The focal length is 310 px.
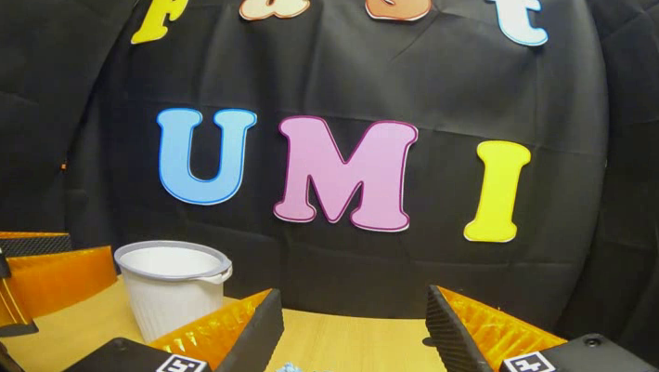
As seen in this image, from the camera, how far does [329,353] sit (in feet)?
1.852

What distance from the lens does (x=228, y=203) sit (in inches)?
29.17

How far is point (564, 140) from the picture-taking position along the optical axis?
0.593 metres

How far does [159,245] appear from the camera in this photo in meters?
0.511

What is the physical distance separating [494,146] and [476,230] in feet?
0.768

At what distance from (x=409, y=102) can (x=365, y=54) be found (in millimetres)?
178

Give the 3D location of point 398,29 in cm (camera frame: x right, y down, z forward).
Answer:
(17.2, -45.4, 64.7)

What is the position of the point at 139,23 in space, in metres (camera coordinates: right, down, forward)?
(-0.706, -0.636, 0.749)

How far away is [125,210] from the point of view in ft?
2.620

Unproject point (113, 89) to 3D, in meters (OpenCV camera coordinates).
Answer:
(-0.759, -0.354, 0.773)

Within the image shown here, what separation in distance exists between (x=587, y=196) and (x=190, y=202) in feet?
3.609

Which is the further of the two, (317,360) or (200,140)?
(200,140)

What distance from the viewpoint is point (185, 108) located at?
2.424 ft

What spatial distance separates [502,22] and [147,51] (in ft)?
3.634

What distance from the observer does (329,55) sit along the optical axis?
670 mm

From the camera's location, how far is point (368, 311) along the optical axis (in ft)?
2.365

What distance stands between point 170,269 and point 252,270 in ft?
0.893

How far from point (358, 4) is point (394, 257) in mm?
755

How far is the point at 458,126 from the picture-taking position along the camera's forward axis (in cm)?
63.9
